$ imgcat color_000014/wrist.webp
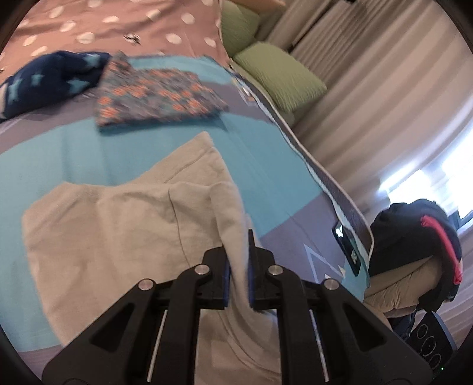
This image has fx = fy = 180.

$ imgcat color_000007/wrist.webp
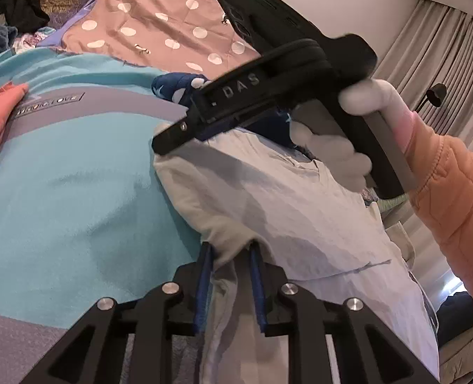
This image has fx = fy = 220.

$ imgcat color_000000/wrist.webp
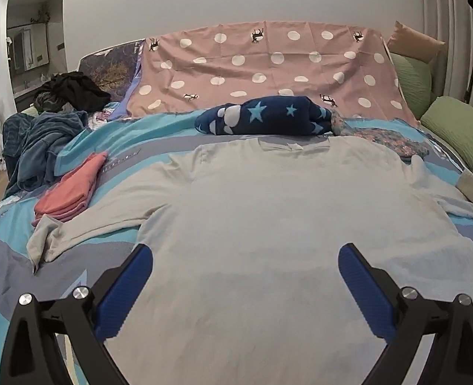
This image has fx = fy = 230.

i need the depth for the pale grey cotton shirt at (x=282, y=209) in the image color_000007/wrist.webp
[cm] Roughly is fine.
24 centimetres, roughly.
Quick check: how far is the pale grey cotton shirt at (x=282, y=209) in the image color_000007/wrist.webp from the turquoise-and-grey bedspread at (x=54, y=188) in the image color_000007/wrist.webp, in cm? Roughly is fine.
Around 23 centimetres.
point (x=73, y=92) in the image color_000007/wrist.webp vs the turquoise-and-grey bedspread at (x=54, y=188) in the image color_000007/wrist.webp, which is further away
The farther one is point (x=73, y=92) in the image color_000007/wrist.webp.
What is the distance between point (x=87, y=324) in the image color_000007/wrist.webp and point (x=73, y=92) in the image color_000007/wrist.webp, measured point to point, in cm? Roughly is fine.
Straight line: 38 centimetres.
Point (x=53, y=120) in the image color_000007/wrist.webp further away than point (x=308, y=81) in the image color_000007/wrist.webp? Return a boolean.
True
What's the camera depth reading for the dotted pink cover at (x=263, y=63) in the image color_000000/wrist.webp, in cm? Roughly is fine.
That's 102 centimetres.
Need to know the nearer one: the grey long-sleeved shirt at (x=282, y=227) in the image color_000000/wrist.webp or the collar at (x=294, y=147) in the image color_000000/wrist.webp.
the grey long-sleeved shirt
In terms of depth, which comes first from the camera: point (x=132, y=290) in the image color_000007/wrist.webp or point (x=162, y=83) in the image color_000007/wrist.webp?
Looks like point (x=132, y=290) in the image color_000007/wrist.webp.
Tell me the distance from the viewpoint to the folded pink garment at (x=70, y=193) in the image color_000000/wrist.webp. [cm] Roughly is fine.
About 47 centimetres.
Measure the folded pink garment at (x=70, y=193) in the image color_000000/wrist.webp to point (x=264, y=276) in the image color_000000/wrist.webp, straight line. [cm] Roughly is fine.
Roughly 52 centimetres.
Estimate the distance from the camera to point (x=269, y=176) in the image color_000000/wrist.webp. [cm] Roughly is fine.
Looks like 36 centimetres.
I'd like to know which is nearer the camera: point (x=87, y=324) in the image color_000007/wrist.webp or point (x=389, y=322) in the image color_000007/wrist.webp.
Should be point (x=87, y=324) in the image color_000007/wrist.webp.
